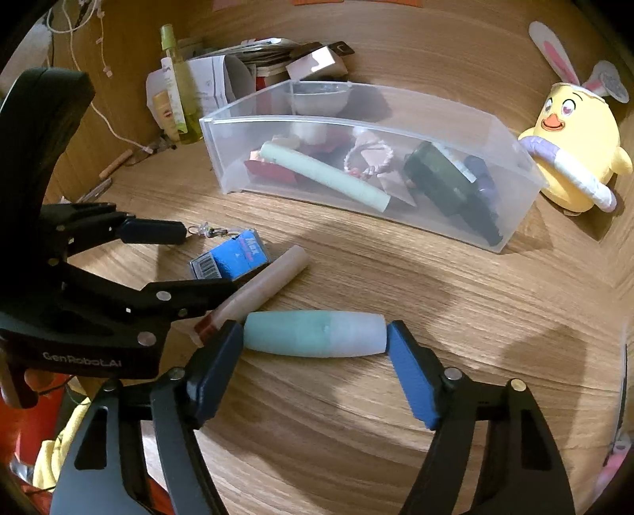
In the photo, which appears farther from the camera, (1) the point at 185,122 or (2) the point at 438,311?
(1) the point at 185,122

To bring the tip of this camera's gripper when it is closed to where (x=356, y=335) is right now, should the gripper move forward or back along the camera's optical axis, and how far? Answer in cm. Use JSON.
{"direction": "back", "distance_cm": 2.0}

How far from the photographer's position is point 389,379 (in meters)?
0.109

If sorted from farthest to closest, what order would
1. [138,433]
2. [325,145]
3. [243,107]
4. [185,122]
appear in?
1. [185,122]
2. [243,107]
3. [325,145]
4. [138,433]

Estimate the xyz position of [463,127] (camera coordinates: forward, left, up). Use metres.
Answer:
(0.210, -0.173, 0.156)

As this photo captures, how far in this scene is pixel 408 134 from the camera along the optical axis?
11.9 centimetres

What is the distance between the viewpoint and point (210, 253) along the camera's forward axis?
14.9 centimetres

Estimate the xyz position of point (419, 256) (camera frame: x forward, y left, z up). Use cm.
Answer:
(15.8, -7.4, 0.5)

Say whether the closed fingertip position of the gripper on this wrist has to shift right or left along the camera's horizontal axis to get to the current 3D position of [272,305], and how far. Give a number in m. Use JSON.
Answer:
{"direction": "left", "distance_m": 0.025}

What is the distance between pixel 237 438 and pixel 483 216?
20.0 cm

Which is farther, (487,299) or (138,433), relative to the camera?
(487,299)

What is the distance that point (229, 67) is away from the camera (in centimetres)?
23.3

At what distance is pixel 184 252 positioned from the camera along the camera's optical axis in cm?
17.4

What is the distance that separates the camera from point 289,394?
0.108 metres

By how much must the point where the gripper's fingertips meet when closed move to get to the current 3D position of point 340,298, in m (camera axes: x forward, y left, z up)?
(0.012, -0.015, 0.016)

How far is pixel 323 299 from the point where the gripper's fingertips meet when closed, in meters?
0.020

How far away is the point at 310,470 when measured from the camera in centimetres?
8.2

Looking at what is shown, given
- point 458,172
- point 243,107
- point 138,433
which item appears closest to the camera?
point 138,433

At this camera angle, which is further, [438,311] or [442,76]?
[442,76]

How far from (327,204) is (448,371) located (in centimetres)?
15.3

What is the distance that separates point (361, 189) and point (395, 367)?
0.120m

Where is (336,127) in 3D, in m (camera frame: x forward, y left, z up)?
(0.134, -0.015, 0.084)

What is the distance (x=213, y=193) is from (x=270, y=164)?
0.080m

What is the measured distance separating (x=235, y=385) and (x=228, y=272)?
0.067 meters

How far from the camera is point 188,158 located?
0.957 feet

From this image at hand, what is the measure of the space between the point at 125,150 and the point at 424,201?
1.654ft

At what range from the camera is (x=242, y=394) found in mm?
108
